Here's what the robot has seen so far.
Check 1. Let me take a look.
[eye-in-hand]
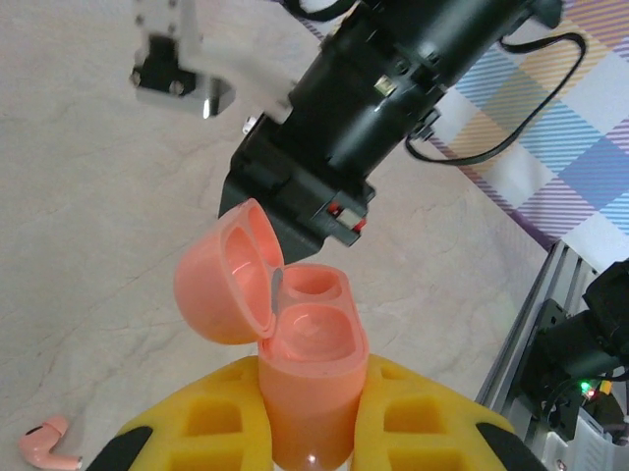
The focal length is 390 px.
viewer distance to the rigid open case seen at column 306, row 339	8.0 centimetres
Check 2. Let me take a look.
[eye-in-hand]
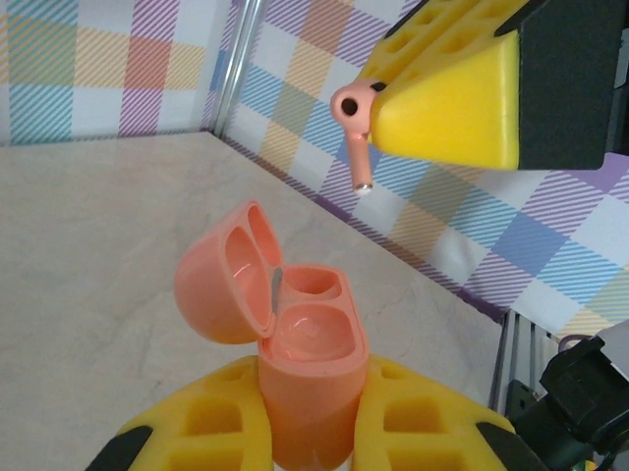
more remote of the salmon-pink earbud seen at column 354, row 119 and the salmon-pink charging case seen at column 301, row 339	the salmon-pink earbud
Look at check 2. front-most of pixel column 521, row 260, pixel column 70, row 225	pixel column 70, row 225
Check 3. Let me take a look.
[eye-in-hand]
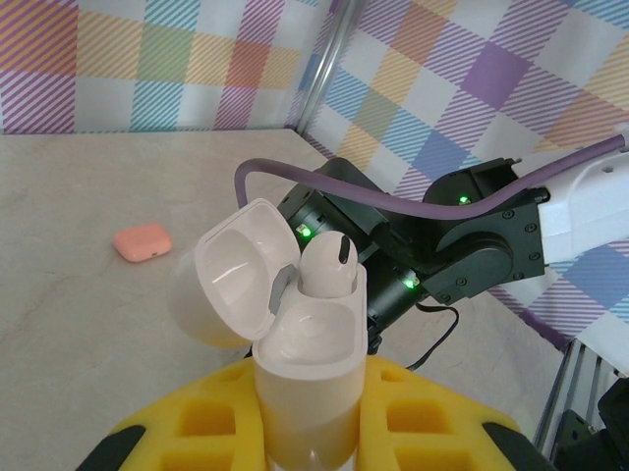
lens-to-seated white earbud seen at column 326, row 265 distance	9.0 centimetres
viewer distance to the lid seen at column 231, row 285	7.3 centimetres
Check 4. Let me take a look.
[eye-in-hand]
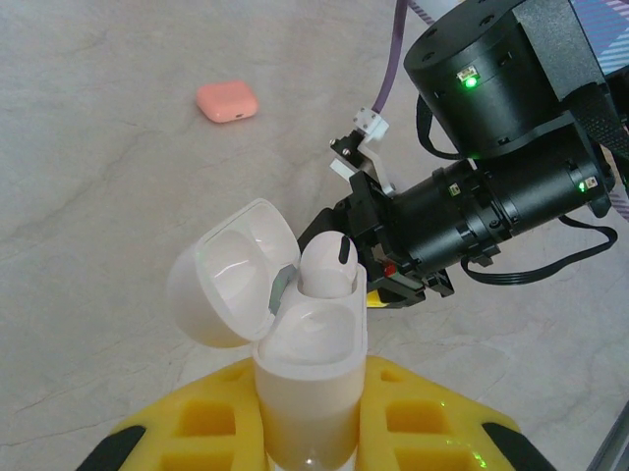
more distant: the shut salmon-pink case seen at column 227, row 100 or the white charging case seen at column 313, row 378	the shut salmon-pink case
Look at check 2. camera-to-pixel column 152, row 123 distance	75.7 centimetres
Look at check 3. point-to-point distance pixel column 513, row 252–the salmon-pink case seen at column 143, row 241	36.8 centimetres
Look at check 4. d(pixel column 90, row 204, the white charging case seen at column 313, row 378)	28.9 centimetres
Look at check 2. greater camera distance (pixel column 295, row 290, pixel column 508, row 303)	pixel column 508, row 303
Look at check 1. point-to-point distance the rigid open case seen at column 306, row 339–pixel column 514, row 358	42.4 centimetres
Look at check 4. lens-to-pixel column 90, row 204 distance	29.2 centimetres
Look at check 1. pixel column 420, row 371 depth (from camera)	34.7 centimetres
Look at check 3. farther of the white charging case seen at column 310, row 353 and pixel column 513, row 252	pixel column 513, row 252
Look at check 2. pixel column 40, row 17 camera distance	50.6 centimetres
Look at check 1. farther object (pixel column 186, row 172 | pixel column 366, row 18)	pixel column 186, row 172
